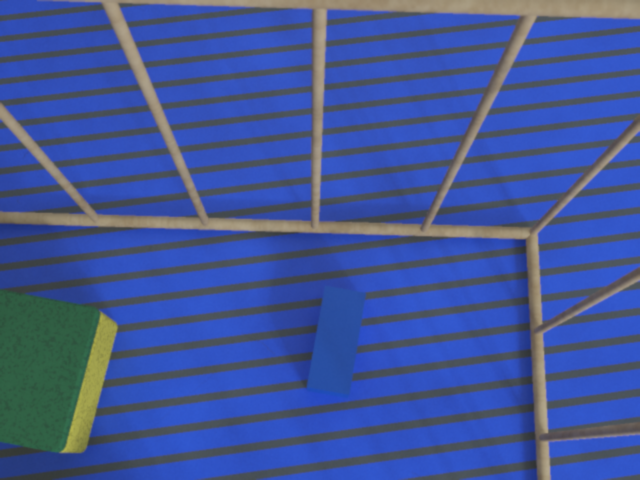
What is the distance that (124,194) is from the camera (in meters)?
0.362

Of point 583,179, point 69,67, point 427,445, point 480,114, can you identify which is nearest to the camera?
point 480,114

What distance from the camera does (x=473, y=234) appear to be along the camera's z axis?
1.158 feet

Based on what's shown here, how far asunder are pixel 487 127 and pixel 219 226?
0.138 meters

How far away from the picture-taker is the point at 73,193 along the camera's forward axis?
315mm

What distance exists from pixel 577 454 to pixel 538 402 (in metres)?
0.028

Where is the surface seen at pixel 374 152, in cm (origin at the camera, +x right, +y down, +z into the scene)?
(2.6, -4.2, 36.9)

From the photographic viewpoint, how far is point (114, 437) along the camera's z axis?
331mm

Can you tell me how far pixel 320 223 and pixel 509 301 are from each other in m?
0.093

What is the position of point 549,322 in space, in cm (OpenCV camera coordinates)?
(9.5, 3.4, 31.8)

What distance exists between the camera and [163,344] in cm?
34.3

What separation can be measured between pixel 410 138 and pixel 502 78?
161 millimetres

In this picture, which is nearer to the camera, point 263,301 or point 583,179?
point 583,179

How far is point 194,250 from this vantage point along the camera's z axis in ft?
1.164

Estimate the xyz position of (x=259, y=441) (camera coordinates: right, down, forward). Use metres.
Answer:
(-0.026, 0.087, 0.332)

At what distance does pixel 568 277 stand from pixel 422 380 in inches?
3.27

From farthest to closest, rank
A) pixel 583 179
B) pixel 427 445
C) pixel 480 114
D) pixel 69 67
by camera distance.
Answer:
1. pixel 69 67
2. pixel 427 445
3. pixel 583 179
4. pixel 480 114

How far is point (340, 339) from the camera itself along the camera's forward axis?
32.7cm

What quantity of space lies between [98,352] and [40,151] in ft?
0.300

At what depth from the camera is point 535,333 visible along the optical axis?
1.114 feet

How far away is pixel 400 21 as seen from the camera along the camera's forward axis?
38.9cm

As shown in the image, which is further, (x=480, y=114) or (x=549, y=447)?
(x=549, y=447)

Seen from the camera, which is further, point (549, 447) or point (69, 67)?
point (69, 67)
